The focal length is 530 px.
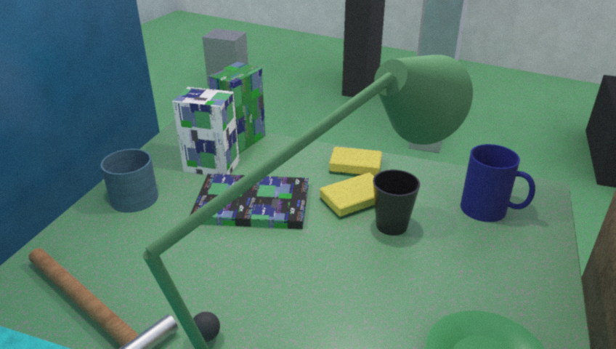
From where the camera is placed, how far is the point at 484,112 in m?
2.796

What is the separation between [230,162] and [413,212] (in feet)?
1.214

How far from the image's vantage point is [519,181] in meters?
1.033

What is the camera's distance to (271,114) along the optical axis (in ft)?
9.115

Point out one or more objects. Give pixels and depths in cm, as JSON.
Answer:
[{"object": "book", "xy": [258, 203], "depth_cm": 94.4}, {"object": "box", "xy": [243, 99], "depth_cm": 107.6}, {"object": "mug", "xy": [132, 184], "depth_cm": 92.1}]

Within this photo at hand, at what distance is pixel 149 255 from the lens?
432mm

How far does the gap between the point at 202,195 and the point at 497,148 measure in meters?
0.537

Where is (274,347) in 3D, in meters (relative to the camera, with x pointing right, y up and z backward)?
(-0.045, -0.231, -0.702)

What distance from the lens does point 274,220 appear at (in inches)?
35.57

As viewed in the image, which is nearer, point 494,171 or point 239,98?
point 494,171

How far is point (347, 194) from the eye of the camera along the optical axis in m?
0.952

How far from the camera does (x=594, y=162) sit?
7.626 ft

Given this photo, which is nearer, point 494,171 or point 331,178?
point 494,171

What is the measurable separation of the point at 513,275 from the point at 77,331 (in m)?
0.646

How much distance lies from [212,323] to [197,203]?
11.69 inches

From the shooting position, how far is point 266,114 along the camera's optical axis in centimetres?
277.8

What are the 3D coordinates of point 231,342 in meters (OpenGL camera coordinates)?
(-0.103, -0.226, -0.710)

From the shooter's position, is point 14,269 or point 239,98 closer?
point 14,269
